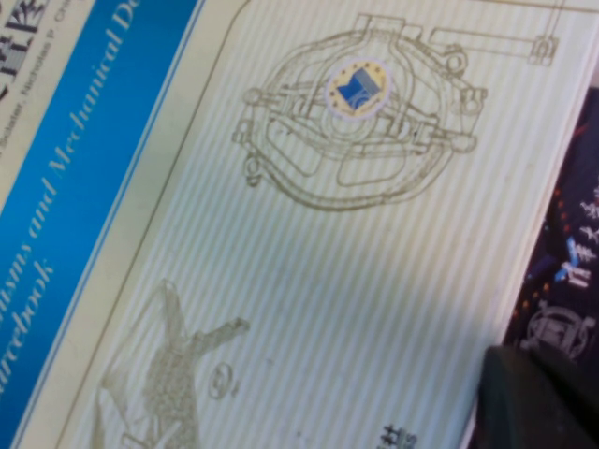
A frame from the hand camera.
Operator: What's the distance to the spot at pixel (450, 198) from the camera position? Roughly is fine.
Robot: ~13 cm
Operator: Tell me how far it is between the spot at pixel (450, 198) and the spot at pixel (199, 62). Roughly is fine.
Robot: ~8 cm
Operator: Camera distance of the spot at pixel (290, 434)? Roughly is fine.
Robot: ~13 cm
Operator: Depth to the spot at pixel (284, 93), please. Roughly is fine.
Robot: ~15 cm
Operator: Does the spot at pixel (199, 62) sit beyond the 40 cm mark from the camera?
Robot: no
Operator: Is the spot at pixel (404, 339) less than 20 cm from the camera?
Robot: yes
